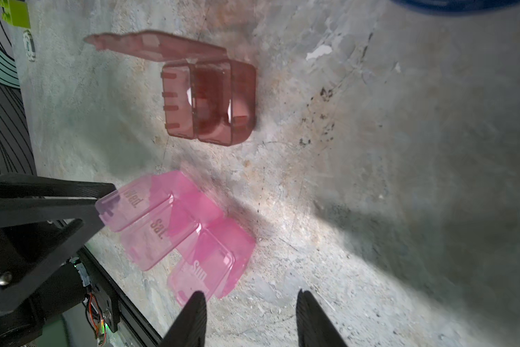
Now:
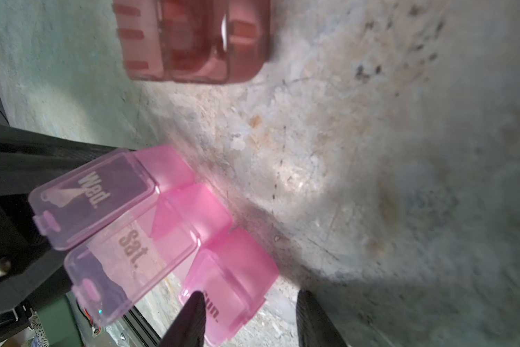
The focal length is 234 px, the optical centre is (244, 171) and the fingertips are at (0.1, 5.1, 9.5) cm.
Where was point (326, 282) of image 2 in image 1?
[290, 266]
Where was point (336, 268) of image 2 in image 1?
[296, 256]
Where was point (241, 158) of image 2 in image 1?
[237, 186]
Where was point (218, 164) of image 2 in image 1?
[222, 189]
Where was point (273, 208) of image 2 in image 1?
[258, 218]
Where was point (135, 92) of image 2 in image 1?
[164, 137]
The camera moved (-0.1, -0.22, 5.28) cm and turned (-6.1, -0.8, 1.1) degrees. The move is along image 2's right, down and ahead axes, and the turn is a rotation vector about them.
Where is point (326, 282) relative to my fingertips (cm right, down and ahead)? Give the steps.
In image 1: (290, 266)
Lens distortion: small
Without the rotation = (290, 266) rotated by (6.1, 0.8, -1.1) degrees = (293, 237)
Disparity in y = 237 - 282 = -45 px
Pixels from centre = 237 - 171 = 66 px
Depth = (focal length * move down - pixels from centre * move ahead) / disparity = (234 * (-0.22) - 66 * 5.28) / (-45) = (-51.48 - 348.48) / (-45) = -399.96 / (-45) = 8.9 cm
Right of the camera ~ 3.1 cm
Down from the camera ~ 4.0 cm
From the fingertips = (right, down, depth) - fingertips = (3.1, 4.0, 8.9) - (0.1, 5.1, 9.5) = (3.0, -1.1, -0.6) cm
Between the fingers? maybe
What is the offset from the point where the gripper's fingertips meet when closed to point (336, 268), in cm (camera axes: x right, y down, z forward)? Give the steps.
In image 1: (296, 256)
Lens distortion: small
Without the rotation = (296, 256) rotated by (6.1, 0.8, -1.1) degrees = (299, 228)
Disparity in y = 228 - 268 = -40 px
Pixels from centre = 228 - 171 = 57 px
Depth = (focal length * move down - pixels from centre * move ahead) / disparity = (234 * (-0.22) - 57 * 5.28) / (-40) = (-51.48 - 300.96) / (-40) = -352.44 / (-40) = 8.8 cm
Right of the camera ~ 3.4 cm
Down from the camera ~ 3.4 cm
From the fingertips = (right, down, depth) - fingertips = (3.4, 3.4, 8.8) - (0.1, 5.1, 9.5) = (3.3, -1.7, -0.7) cm
Between the fingers? no
